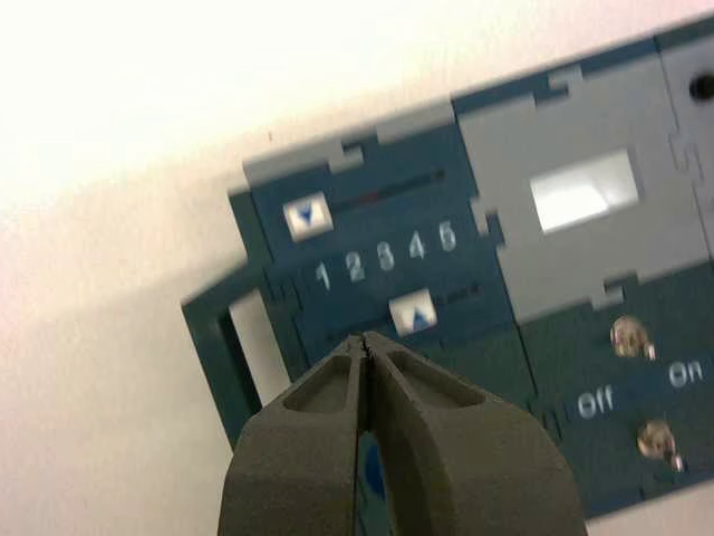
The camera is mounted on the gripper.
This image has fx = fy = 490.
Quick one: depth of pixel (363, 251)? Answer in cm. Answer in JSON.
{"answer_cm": 22.5}
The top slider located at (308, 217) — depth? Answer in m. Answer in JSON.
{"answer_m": 0.221}
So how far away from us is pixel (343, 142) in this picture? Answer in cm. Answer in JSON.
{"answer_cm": 22.2}
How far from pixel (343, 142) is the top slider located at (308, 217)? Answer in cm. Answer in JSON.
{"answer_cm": 3.8}
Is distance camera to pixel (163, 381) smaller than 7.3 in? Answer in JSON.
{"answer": false}
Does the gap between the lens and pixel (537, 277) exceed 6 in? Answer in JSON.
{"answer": true}
